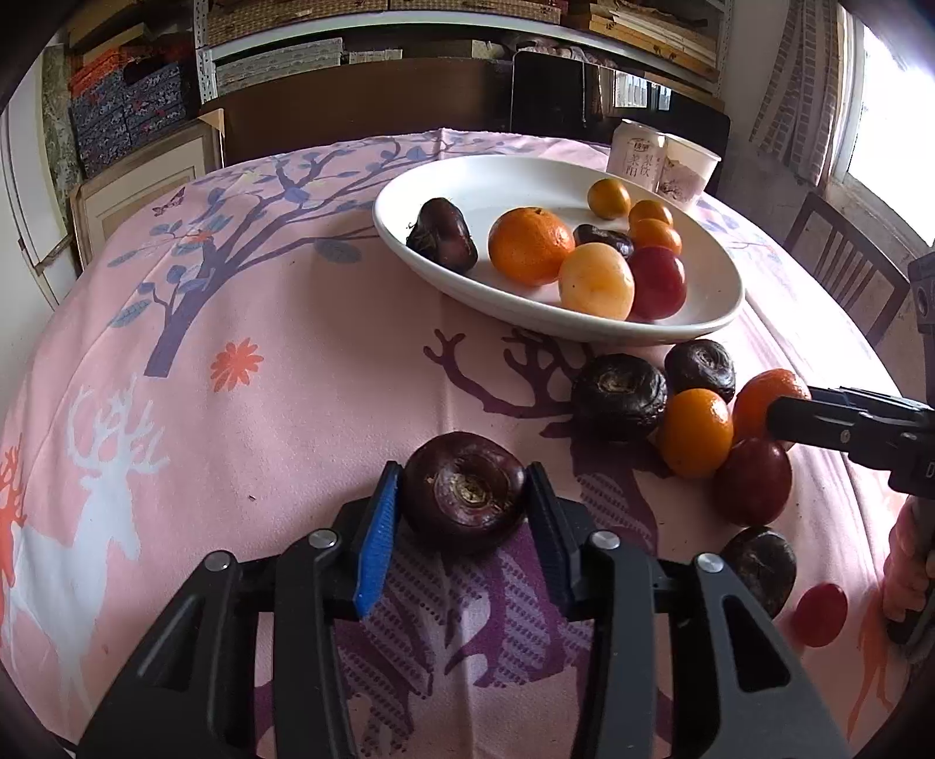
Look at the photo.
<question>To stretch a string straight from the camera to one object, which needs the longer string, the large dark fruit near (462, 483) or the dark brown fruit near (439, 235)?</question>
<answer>the dark brown fruit</answer>
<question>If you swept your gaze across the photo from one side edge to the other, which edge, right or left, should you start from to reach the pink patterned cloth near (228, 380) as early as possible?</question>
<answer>left</answer>
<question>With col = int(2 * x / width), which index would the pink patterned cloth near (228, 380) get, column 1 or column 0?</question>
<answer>column 0</answer>
